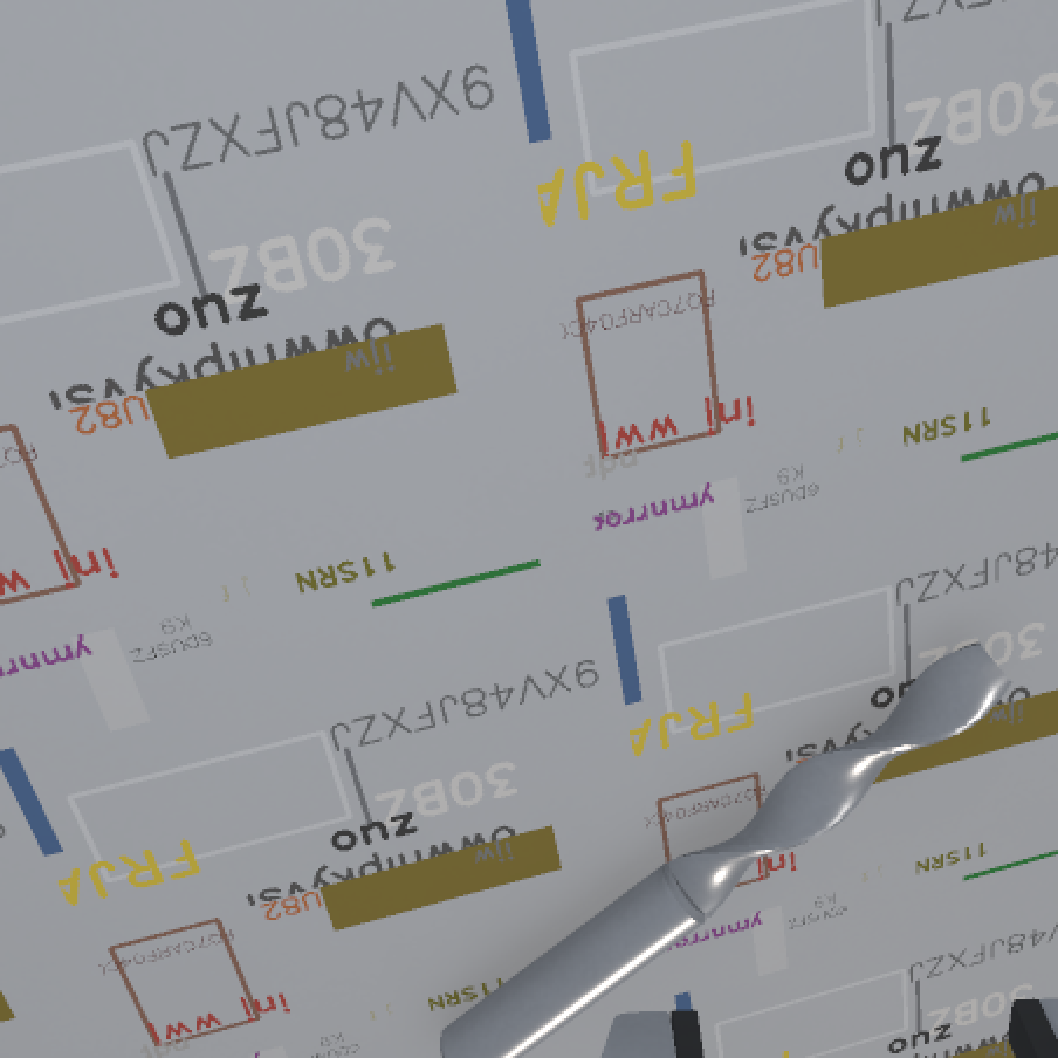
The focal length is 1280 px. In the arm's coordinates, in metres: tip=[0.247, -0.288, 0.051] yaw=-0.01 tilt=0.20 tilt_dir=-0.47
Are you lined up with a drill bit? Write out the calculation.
Drill bit: pixel (710, 874)
Going straight down, the gripper lands at: (736, 775)
Gap right in the image ≈ -0.004 m
Gap up in the image ≈ -0.009 m
Image right, in the arm's axes = (cos(yaw), sin(yaw)) = (cos(-0.01), sin(-0.01)) = (1.000, -0.010)
Image up, in the arm's axes = (-sin(yaw), cos(yaw)) = (0.010, 1.000)
Move = gap right × image right + gap up × image up = -0.004 × (1.000, -0.010) + (-0.009) × (0.010, 1.000) = (-0.004, -0.009) m
New position = tip + move = (0.247, -0.288) + (-0.004, -0.009) = (0.243, -0.297) m
Length of the move = √((-0.004)² + (-0.009)²) = 0.010 m
Lined up (within 0.02 m)? 0.010 < 0.02, so yes
